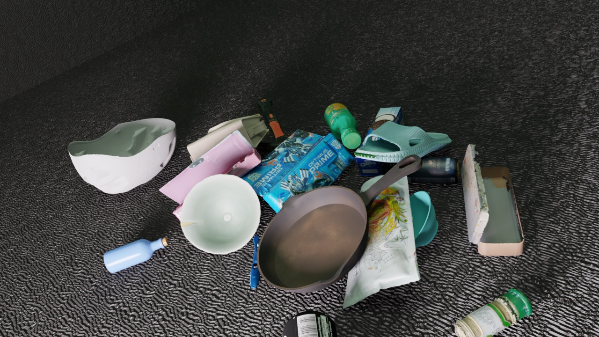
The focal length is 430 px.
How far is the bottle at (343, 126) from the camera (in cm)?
109.4
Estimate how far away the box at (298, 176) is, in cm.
97.3
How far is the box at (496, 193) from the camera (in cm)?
78.4
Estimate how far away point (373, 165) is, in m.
1.009
